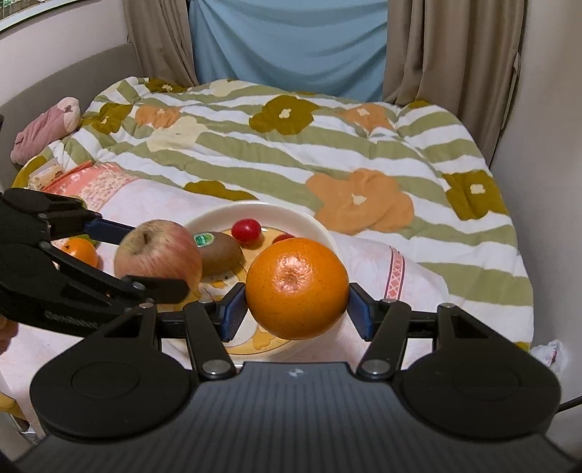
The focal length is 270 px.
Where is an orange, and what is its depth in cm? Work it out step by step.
Location: (295, 289)
Endpoints: (245, 288), (349, 288)
Size in pixels = 349 - 245 = 104 px
True size ≈ 5.0 cm
Depth = focal length · true size / size in pixels = 270 · 5.0 / 104 = 13.0 cm
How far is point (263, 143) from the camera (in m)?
0.834
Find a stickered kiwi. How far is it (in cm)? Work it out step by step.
Location: (222, 252)
Endpoints: (215, 232), (225, 272)
Size in pixels = √((225 - 215)² + (272 - 232)²) = 41 px
True size ≈ 4.4 cm
Depth = focal length · true size / size in pixels = 270 · 4.4 / 41 = 29.0 cm
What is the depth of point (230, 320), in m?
0.103
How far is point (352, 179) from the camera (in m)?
0.710
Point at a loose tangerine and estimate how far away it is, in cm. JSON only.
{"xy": [81, 250], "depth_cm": 25.7}
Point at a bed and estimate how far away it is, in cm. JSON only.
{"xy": [327, 145], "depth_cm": 77.5}
